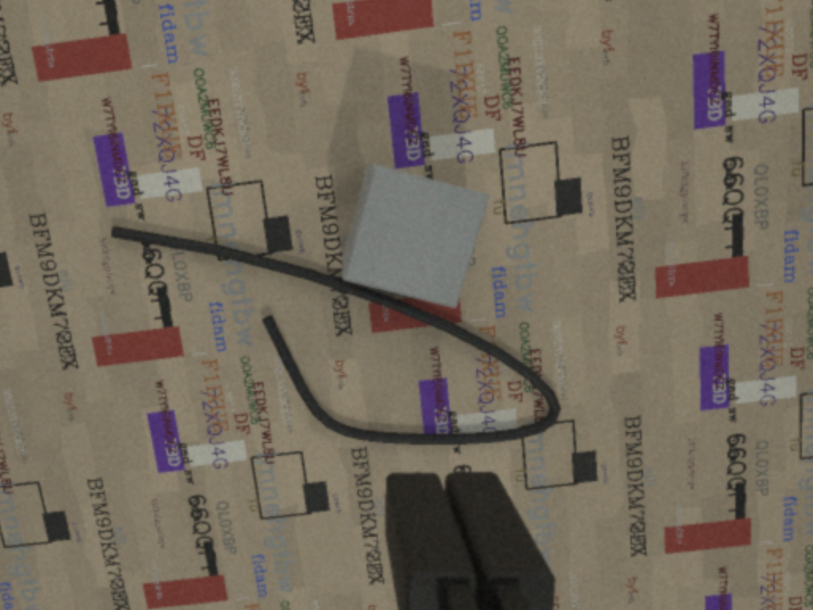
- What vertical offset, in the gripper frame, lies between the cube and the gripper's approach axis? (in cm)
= up by 2.9
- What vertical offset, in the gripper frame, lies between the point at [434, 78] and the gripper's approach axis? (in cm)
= up by 10.7
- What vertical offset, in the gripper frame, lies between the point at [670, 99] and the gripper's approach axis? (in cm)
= up by 9.6
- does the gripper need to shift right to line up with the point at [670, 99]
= yes
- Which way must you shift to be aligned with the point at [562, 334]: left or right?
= right
